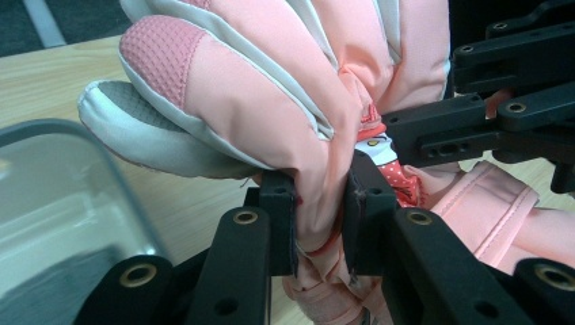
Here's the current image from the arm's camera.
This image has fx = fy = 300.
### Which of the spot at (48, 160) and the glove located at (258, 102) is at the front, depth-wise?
The glove located at (258, 102)

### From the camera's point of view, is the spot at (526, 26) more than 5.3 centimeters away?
Yes

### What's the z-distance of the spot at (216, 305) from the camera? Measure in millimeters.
48 millimeters

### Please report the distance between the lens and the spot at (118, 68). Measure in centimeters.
34.6 centimeters

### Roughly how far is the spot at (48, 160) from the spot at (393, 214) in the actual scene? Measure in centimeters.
24.7 centimeters

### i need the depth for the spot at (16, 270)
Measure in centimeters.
21.7 centimeters

